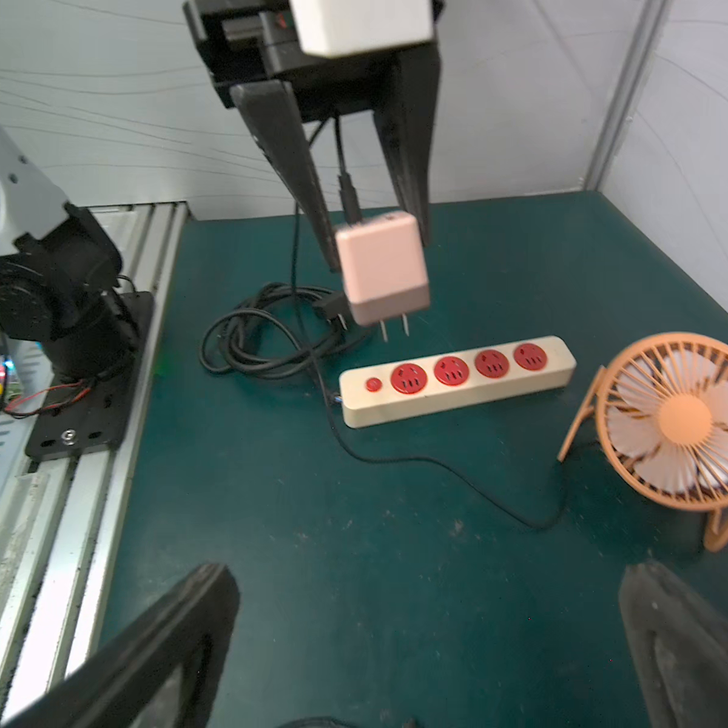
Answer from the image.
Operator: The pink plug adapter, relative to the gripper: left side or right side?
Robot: left
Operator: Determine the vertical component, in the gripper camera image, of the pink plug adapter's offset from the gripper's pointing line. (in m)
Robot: 0.046 up
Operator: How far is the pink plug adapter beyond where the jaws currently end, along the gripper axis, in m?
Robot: 0.127
